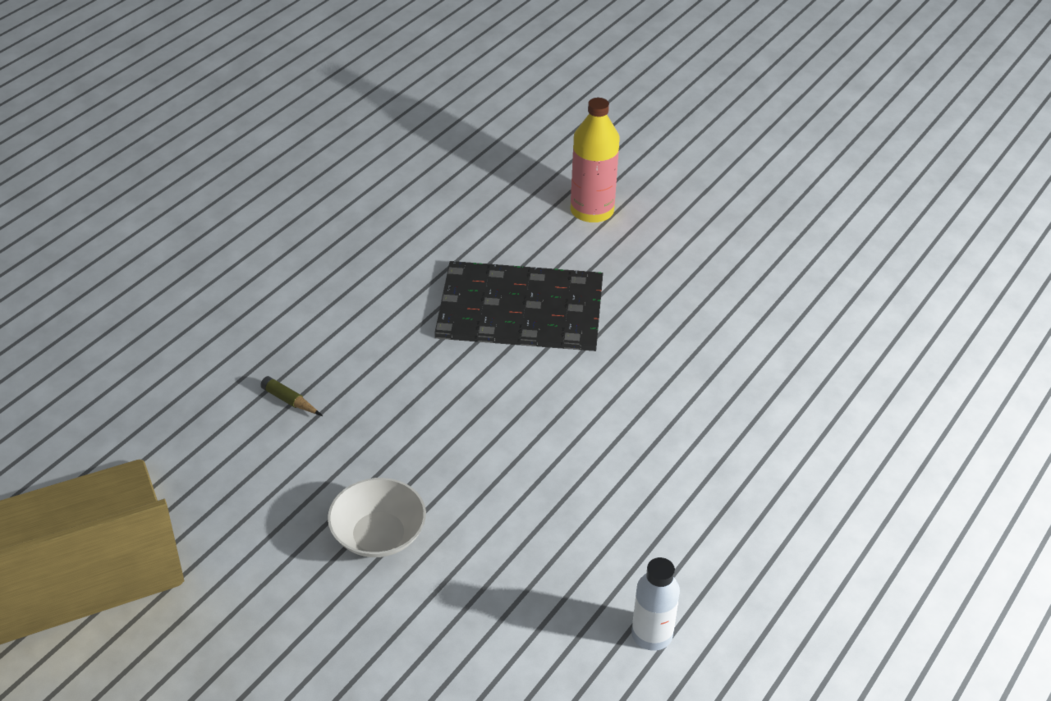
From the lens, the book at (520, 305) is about 1.99 meters away.
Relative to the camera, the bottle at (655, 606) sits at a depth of 1.54 meters.
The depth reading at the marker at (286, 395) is 1.85 meters.
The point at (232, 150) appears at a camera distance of 2.26 meters.
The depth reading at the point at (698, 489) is 1.77 meters.
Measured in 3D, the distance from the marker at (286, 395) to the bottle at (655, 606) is 0.59 meters.
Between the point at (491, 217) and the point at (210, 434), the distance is 0.57 meters.
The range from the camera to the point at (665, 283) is 2.04 meters.
